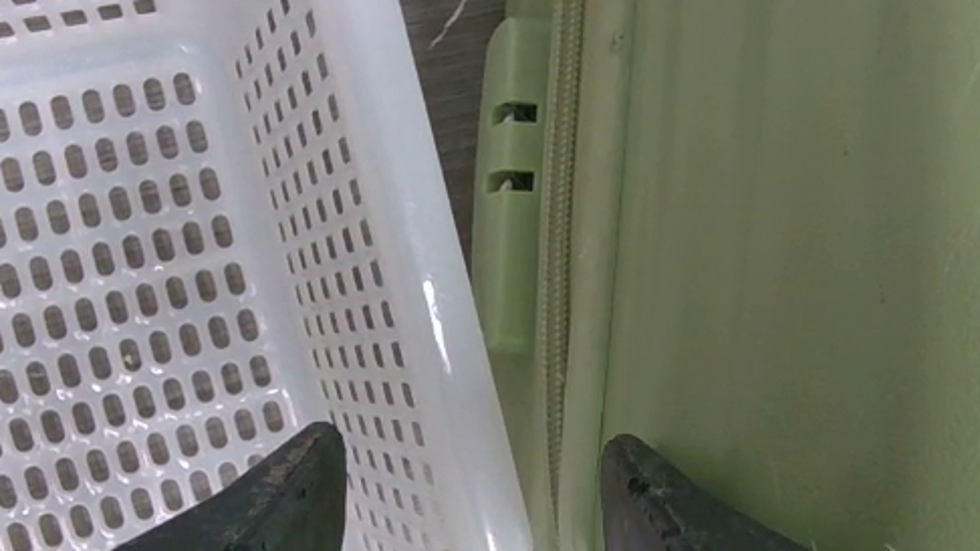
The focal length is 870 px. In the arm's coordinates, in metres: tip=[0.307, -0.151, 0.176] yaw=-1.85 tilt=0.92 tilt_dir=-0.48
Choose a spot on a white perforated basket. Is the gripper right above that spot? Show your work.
White perforated basket: pixel (45, 247)
Spot straight below the gripper: (406, 421)
Gap right in the image ≈ -0.102 m
Gap up in the image ≈ 0.051 m
Image right, in the arm's axes = (cos(yaw), sin(yaw)) = (cos(-1.85), sin(-1.85)) = (-0.276, -0.961)
Image up, in the arm's axes = (-sin(yaw), cos(yaw)) = (0.961, -0.276)
Move = gap right × image right + gap up × image up = -0.102 × (-0.276, -0.961) + 0.051 × (0.961, -0.276) = (0.077, 0.084) m
Target = tip + move = (0.307, -0.151) + (0.077, 0.084) = (0.384, -0.067) m
Length of the move = √(0.077² + 0.084²) = 0.114 m
Lined up (within 0.02 m)? 0.114 ≥ 0.02, so no
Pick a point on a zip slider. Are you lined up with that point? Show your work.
Zip slider: pixel (515, 75)
Spot straight below the gripper: (406, 421)
Gap right in the image ≈ 0.025 m
Gap up in the image ≈ 0.085 m
Image right, in the arm's axes = (cos(yaw), sin(yaw)) = (cos(-1.85), sin(-1.85)) = (-0.276, -0.961)
Image up, in the arm's axes = (-sin(yaw), cos(yaw)) = (0.961, -0.276)
Move = gap right × image right + gap up × image up = 0.025 × (-0.276, -0.961) + 0.085 × (0.961, -0.276) = (0.075, -0.047) m
Target = tip + move = (0.307, -0.151) + (0.075, -0.047) = (0.382, -0.198) m
Length of the move = √(0.075² + (-0.047)²) = 0.089 m
Lined up (within 0.02 m)? 0.089 ≥ 0.02, so no
